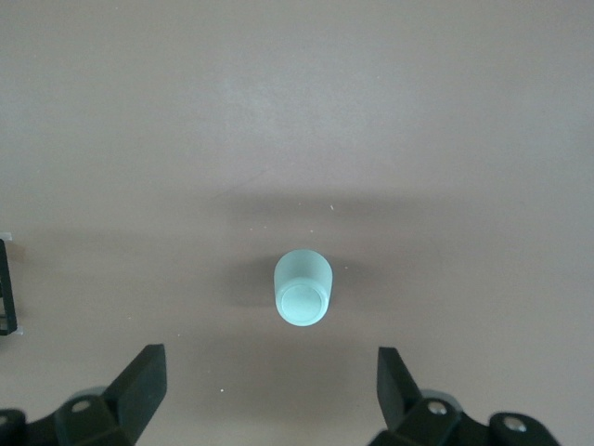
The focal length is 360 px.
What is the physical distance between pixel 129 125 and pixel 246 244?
202 millimetres

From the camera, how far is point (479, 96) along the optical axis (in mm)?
416

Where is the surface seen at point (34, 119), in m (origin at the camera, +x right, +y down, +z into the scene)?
(-0.323, -0.128, 0.434)

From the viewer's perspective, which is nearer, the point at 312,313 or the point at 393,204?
the point at 312,313

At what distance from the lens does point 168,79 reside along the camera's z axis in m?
0.421

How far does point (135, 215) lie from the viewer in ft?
1.493

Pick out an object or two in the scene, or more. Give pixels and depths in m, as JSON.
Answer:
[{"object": "cup", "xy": [302, 285], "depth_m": 0.380}]

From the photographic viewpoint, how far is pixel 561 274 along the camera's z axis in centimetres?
45.7

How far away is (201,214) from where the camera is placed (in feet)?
1.485

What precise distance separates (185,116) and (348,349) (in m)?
0.366

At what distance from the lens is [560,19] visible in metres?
0.398

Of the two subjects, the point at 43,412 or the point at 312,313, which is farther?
the point at 43,412

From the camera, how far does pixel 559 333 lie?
1.551ft

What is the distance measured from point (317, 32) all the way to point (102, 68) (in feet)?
0.839

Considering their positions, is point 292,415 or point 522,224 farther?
point 292,415

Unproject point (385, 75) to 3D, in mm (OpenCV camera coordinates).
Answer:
(100, -172, 414)

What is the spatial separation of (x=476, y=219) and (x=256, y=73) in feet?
1.051

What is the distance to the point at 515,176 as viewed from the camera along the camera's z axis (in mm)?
433
